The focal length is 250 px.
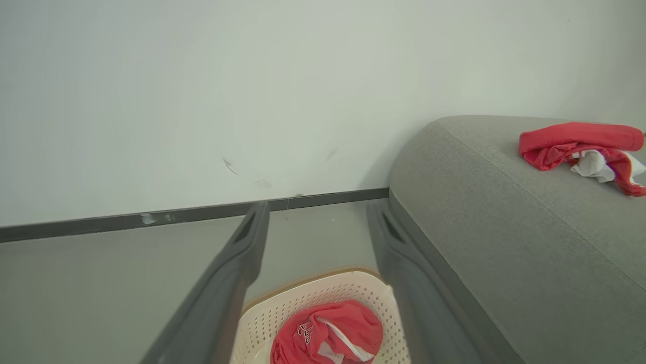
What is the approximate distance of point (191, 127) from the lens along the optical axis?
491mm

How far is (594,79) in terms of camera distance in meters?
0.760

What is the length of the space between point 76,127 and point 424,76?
0.709 m

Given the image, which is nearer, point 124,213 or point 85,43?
point 85,43

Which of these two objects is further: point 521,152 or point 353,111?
point 353,111

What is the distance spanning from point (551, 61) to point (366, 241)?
71.9cm

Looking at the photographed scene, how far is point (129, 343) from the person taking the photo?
0.411 m

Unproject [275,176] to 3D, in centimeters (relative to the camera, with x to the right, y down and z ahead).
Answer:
(-12.0, 0.4, 64.5)

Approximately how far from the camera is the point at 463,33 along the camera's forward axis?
20.88 inches

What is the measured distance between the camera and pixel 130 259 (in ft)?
1.720

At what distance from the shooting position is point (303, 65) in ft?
1.572

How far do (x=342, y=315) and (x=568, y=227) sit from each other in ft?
1.237

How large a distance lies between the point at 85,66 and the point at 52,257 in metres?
0.412

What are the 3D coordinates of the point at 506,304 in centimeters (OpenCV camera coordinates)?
(32.8, 22.9, 42.2)

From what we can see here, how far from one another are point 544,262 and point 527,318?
0.104 meters

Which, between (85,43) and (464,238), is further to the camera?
(464,238)

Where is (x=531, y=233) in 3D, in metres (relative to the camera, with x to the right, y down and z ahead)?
(0.343, 0.096, 0.392)

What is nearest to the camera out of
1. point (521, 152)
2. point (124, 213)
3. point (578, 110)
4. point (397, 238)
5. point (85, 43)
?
point (397, 238)

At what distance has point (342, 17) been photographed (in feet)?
1.454

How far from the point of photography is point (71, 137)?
43.0cm

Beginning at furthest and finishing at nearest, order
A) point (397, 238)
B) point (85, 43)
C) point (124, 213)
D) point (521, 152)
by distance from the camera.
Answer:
point (124, 213), point (521, 152), point (85, 43), point (397, 238)

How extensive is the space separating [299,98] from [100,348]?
576 mm

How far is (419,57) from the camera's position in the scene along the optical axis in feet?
1.773
